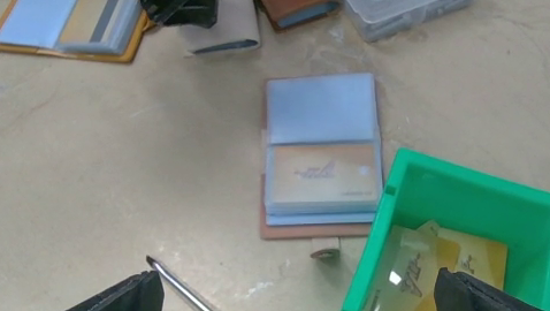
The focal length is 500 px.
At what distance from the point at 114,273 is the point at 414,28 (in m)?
0.362

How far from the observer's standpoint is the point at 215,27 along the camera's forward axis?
498 mm

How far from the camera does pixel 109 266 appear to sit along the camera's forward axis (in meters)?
0.407

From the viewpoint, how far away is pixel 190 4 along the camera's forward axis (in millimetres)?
421

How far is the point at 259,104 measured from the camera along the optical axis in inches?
18.56

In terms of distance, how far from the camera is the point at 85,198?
44.0 cm

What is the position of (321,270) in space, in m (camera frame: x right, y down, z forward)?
(0.037, 0.090, 0.387)

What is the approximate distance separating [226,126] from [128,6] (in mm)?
177

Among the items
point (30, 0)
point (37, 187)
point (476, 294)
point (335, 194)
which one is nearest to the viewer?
point (476, 294)

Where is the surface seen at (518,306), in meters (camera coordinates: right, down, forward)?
(0.050, 0.031, 0.098)

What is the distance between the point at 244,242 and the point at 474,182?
184mm

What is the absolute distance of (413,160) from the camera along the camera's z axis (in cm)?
33.5

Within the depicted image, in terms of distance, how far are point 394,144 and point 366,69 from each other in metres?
0.087

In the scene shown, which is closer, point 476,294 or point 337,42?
point 476,294

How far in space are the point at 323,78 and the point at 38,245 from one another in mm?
281

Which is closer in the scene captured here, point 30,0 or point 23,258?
point 23,258

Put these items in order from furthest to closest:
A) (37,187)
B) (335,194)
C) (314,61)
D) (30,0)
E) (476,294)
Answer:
(30,0)
(314,61)
(37,187)
(335,194)
(476,294)

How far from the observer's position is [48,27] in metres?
0.532

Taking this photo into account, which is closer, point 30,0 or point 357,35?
point 357,35

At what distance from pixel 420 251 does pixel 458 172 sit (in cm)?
7.8

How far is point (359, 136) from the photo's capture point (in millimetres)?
427

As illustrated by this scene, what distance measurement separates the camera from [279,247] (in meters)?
0.400

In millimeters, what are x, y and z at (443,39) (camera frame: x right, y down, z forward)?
(168, -115, 490)
